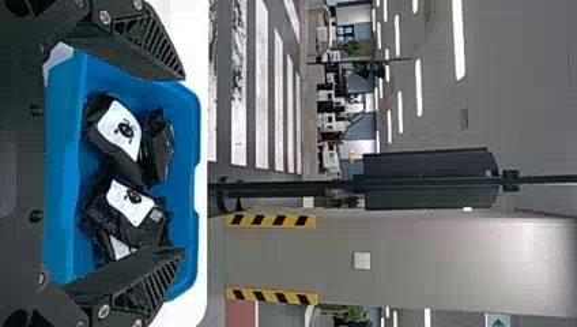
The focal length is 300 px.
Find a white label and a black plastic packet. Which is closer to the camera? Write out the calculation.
White label: at (119, 127), depth ≈ 37.5 cm
Black plastic packet: at (157, 153), depth ≈ 42.5 cm
Depths: 37.5 < 42.5
Closer: white label
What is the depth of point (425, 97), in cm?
609.0
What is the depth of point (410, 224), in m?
2.310
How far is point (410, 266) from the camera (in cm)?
228.0
